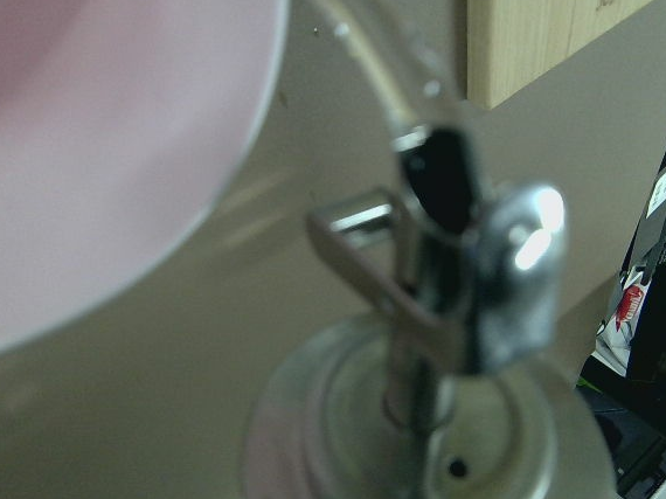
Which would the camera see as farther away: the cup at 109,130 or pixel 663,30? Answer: Pixel 663,30.
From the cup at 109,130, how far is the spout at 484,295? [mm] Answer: 82 millimetres.
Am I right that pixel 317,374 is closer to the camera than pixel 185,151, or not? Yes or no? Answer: No.
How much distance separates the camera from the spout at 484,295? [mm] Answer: 120 millimetres.
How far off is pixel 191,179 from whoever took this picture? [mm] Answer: 76 millimetres.
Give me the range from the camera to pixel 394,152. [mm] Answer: 286 millimetres.
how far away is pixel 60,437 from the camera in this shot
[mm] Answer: 252 millimetres.
